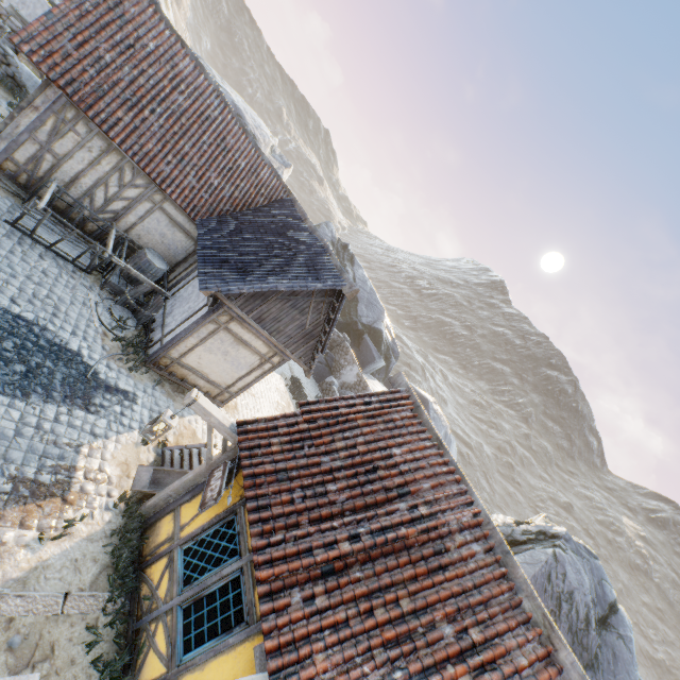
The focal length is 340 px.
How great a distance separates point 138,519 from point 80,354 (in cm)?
405

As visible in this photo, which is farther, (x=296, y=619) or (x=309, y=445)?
(x=309, y=445)

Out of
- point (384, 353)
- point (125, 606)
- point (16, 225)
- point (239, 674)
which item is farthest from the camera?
point (384, 353)

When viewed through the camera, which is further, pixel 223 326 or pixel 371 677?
pixel 223 326

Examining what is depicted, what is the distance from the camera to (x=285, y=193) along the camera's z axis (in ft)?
47.3

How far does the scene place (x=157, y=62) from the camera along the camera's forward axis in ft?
33.1

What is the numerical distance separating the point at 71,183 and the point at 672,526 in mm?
118101

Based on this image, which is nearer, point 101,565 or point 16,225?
point 101,565

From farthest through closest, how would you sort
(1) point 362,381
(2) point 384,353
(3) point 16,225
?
1. (2) point 384,353
2. (1) point 362,381
3. (3) point 16,225

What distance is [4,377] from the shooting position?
624 centimetres

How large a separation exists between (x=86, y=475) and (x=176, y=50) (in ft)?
40.4

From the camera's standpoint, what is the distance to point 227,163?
12188 millimetres

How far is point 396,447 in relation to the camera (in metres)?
6.54

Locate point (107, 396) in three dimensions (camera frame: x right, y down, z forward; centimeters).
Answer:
(-541, 133, 793)

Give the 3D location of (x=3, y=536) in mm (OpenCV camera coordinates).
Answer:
(-4891, 2851, 4945)

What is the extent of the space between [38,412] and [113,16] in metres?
10.5

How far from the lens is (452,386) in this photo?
232ft

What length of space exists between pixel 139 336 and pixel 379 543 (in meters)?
8.68

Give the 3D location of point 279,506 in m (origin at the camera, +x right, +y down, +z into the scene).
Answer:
(-0.95, 2.63, 5.38)

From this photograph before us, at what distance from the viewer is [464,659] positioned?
4.38 metres

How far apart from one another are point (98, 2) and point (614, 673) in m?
22.8

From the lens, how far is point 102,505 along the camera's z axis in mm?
6387

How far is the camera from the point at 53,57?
8.20 meters
